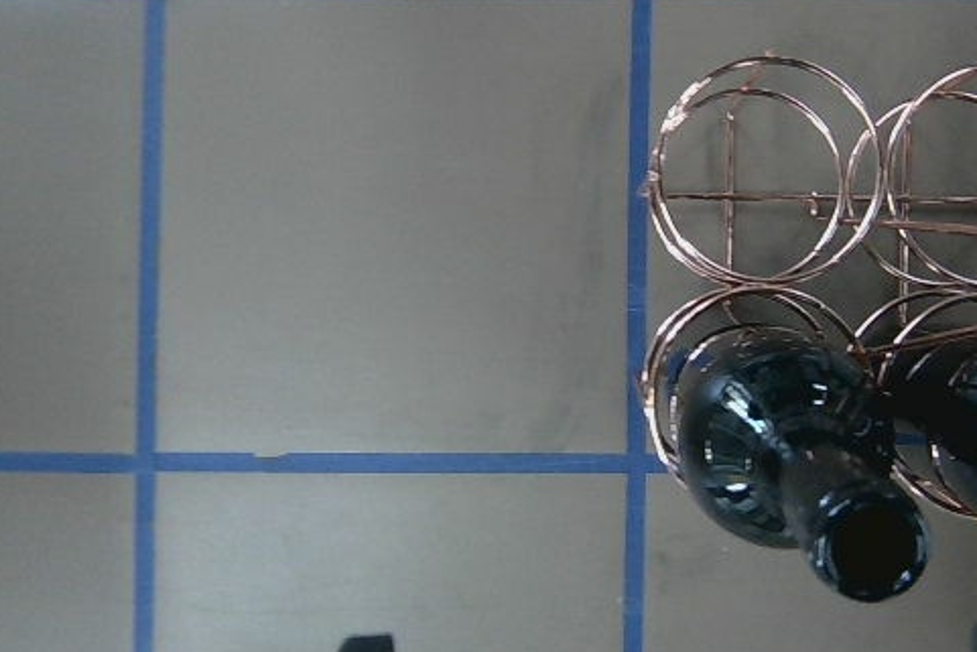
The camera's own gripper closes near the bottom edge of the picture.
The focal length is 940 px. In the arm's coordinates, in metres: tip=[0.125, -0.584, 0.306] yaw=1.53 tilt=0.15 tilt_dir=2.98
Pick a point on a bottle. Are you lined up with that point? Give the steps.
Bottle: at (780, 423)
Spot straight below the gripper: (627, 449)
Error right in the picture ≈ 0.044 m
Error up in the picture ≈ 0.026 m
Picture right, in the arm's axes = (cos(yaw), sin(yaw)) = (cos(1.53), sin(1.53)) = (0.041, 0.999)
Picture up, in the arm's axes = (-sin(yaw), cos(yaw)) = (-0.999, 0.041)
Move = error right × picture right + error up × picture up = 0.044 × (0.041, 0.999) + 0.026 × (-0.999, 0.041) = (-0.024, 0.045) m
Target = tip + move = (0.125, -0.584) + (-0.024, 0.045) = (0.101, -0.539) m
Distance to move = √((-0.024)² + 0.045²) = 0.051 m
Lined up (within 0.02 m)? 0.051 ≥ 0.02, so no
